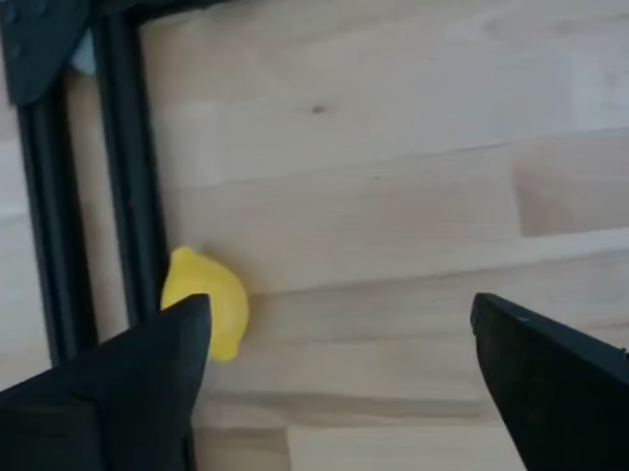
Measured from the camera, the black frame rail at 129,223 is 24 centimeters away.
Point 563,56 lies at roughly 22 centimeters from the camera.
Between point 117,401 and point 406,255, the lens is nearest to point 117,401.
The camera depth at point 565,318 is 22 centimeters.
Point 18,236 has a depth from the camera of 26 centimeters.
The camera's distance to point 137,456 comes out to 8 centimeters.
The range from the camera to point 97,57 is 23 centimeters.
